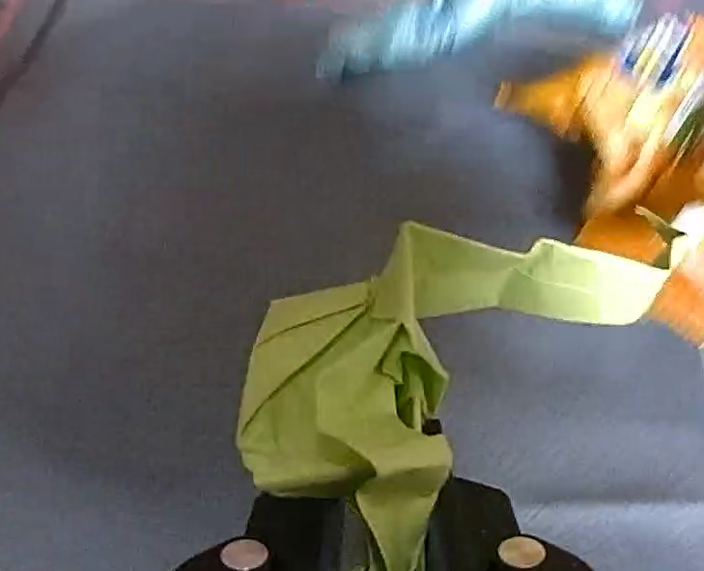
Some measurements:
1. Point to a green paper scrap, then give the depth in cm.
(354, 369), 9.7 cm
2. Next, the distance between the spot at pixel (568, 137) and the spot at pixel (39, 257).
20.0 cm
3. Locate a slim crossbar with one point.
Can't see any slim crossbar
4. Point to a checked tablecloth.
Not found
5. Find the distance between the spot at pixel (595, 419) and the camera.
16.0 cm
